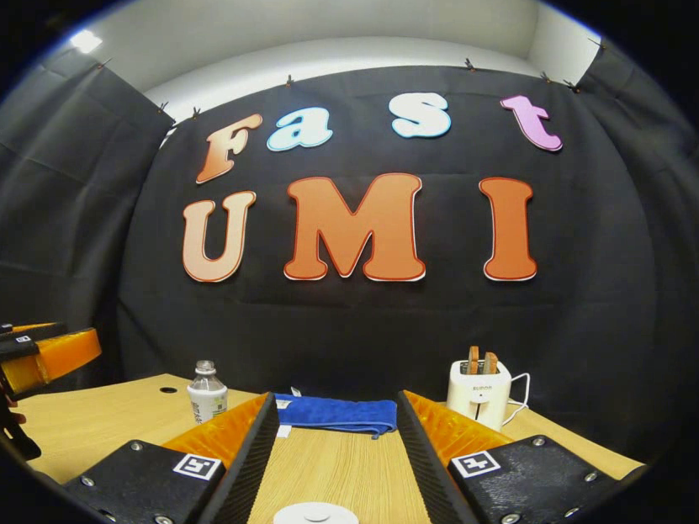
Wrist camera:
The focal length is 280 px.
the spot at pixel (265,124) observed depth	83.8 centimeters
farther object (the spot at pixel (382,427) | the spot at pixel (492,446))	the spot at pixel (382,427)
more remote of the spot at pixel (130,330) and the spot at pixel (515,328)	the spot at pixel (130,330)
the spot at pixel (307,267) distance from lens	64.9 centimeters
the spot at pixel (492,446)–the spot at pixel (389,168) distance	69.7 centimeters
the spot at pixel (130,330) → the spot at pixel (307,267) length	76.6 centimeters
distance from camera to the spot at pixel (389,168)	66.6 centimeters
